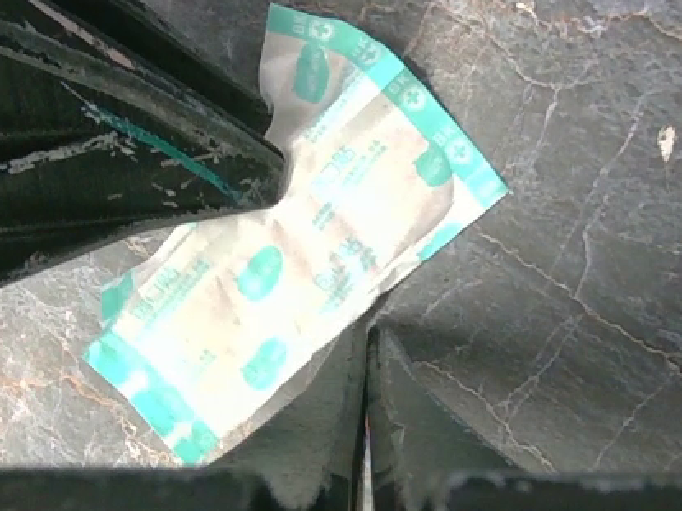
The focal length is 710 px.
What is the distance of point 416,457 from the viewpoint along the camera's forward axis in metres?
0.081

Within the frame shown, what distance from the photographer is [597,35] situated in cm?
12.5

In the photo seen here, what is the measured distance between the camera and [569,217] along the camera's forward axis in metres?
0.132

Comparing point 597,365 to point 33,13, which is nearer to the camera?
point 33,13

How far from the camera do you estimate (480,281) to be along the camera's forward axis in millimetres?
141

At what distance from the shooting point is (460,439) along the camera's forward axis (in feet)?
0.284

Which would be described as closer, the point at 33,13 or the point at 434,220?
the point at 33,13

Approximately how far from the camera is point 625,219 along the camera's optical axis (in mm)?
128

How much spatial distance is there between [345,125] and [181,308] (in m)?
0.062

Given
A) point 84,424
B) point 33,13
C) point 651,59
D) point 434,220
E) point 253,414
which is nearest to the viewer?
point 33,13

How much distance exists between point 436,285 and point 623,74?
54mm

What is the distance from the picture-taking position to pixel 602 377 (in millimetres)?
134

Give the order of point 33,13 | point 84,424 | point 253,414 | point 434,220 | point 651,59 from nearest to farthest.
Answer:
1. point 33,13
2. point 651,59
3. point 434,220
4. point 253,414
5. point 84,424

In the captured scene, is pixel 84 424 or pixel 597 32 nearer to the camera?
pixel 597 32

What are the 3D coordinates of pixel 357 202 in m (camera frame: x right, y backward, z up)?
(0.004, -0.149, 0.011)

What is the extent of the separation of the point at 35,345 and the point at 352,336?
0.104 m

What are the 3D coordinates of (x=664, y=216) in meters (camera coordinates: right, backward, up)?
(0.058, -0.125, 0.007)

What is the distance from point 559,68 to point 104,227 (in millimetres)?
89

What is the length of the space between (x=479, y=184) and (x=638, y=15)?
0.134 feet

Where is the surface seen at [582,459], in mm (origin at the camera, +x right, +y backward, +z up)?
(48, -139, -41)

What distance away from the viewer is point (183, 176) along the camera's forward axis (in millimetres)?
132

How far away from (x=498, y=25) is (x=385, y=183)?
3.8cm

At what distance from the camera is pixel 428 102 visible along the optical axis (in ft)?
0.457
